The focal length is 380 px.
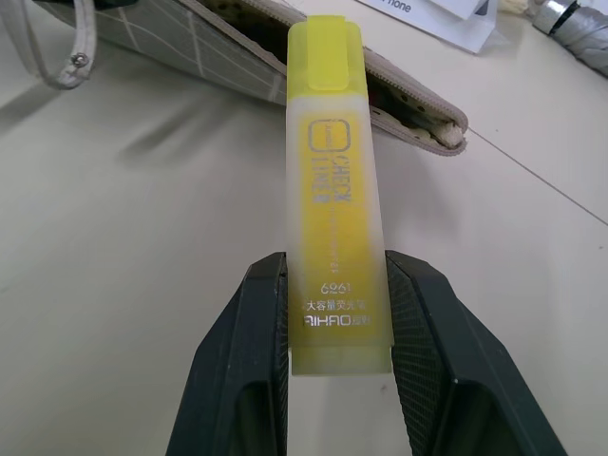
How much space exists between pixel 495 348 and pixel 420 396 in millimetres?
16

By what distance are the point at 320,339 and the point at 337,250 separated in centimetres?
2.1

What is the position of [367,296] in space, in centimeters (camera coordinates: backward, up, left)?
(-8.7, -1.6, -1.6)

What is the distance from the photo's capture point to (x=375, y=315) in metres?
0.085

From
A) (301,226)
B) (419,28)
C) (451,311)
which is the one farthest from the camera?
(419,28)

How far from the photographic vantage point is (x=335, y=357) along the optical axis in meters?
0.082

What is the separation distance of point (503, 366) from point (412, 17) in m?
0.364

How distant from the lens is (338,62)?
0.115m

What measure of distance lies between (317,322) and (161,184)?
131 mm

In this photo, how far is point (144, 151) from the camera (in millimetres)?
193

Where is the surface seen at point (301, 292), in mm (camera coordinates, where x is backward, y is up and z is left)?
(-86, -15, 0)

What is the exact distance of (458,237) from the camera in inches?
8.69

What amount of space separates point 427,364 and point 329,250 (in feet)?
0.116

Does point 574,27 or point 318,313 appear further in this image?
point 574,27

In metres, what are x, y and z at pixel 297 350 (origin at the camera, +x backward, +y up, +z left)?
(-0.082, -0.027, 0.000)

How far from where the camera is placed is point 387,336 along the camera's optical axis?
0.275 ft

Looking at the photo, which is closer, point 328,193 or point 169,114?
point 328,193

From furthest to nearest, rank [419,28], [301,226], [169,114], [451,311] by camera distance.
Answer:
[419,28]
[169,114]
[301,226]
[451,311]

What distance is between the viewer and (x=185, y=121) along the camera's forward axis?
0.687ft

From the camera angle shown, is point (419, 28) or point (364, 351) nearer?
point (364, 351)

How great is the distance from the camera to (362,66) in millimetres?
118

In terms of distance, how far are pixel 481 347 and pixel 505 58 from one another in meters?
0.410

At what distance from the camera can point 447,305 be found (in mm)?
69
